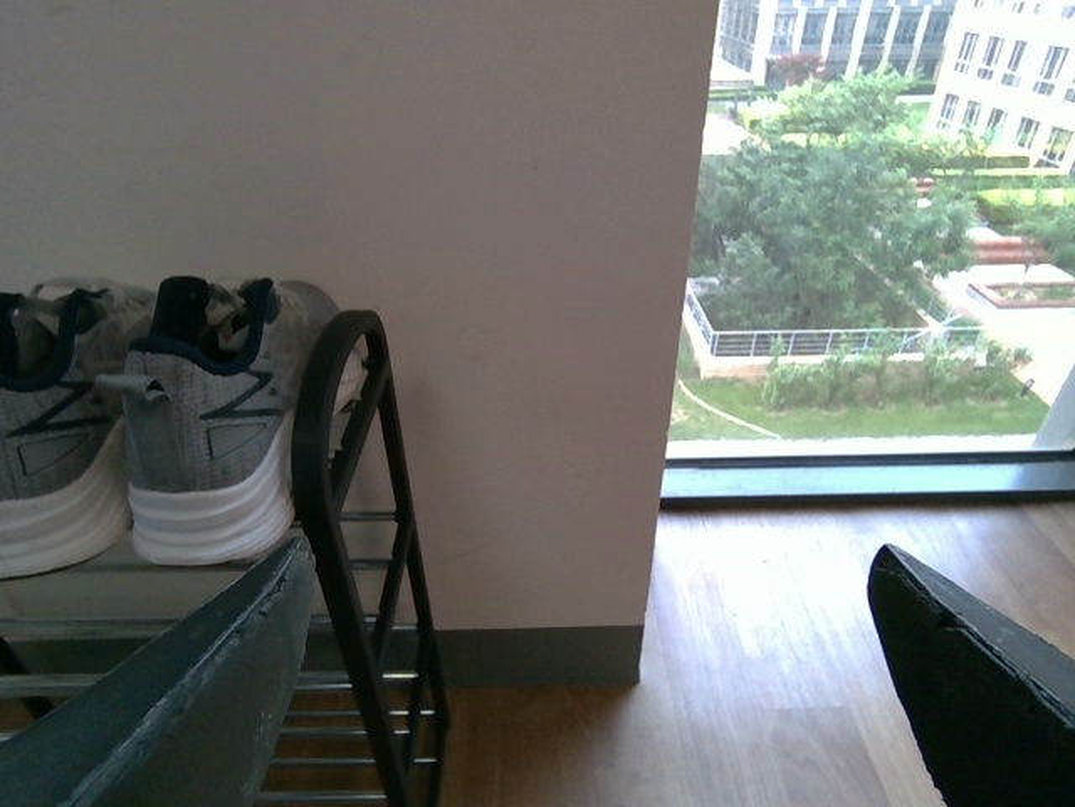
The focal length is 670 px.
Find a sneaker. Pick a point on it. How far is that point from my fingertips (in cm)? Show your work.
Where the fingertips would meet: at (590, 561), depth ≈ 10.0 cm
Sneaker: at (210, 382), depth ≈ 30.0 cm
Ahead = object depth − fingertip depth = 30.0 − 10.0 = 20.0 cm
Right of the fingertips ≈ -15.6 cm
Down from the fingertips ≈ -3.6 cm
Total distance = √(ahead² + right² + down²) = √(20.0² + (-15.6)² + (-3.6)²) = 25.6 cm
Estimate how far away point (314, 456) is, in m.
0.297
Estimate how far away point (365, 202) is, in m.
0.458
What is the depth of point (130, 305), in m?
0.371
